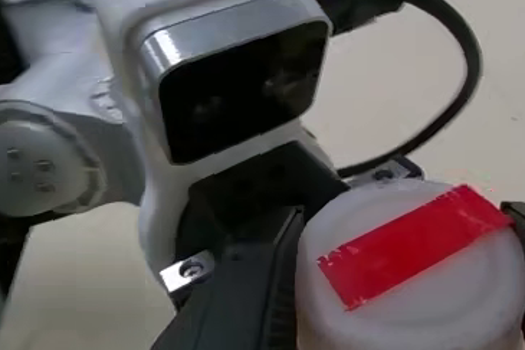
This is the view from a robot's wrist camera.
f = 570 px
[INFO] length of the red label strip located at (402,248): 3 centimetres
